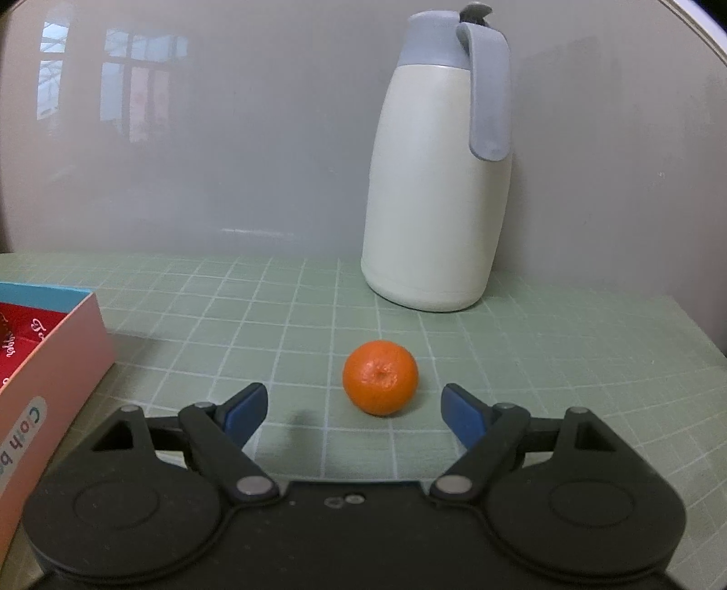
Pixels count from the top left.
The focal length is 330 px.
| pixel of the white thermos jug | [436, 191] |
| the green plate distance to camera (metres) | Green plate not visible. |
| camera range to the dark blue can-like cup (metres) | Not in the image. |
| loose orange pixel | [380, 377] |
